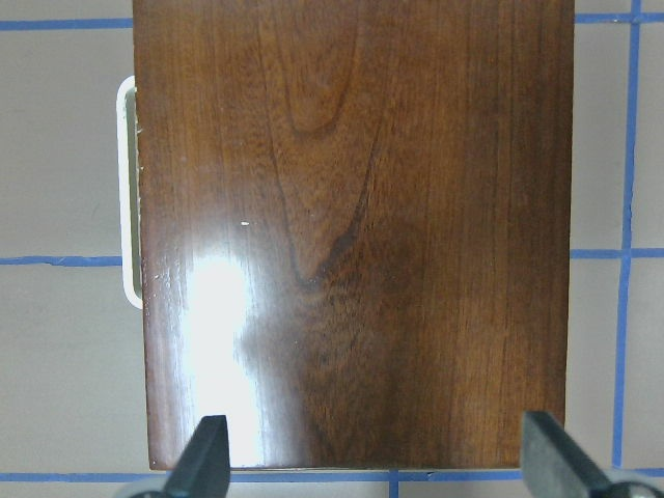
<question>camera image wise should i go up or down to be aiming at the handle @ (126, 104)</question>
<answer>Nudge it up.</answer>
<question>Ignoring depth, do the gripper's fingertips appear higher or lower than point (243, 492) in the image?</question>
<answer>The gripper's fingertips are higher in the image.</answer>
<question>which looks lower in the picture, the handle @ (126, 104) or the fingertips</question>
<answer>The fingertips are lower in the picture.</answer>
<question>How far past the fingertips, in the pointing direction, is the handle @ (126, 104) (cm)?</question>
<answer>Still 20.7 centimeters.</answer>
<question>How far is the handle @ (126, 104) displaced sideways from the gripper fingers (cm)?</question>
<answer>For the handle @ (126, 104): 16.6 centimeters to the left.</answer>
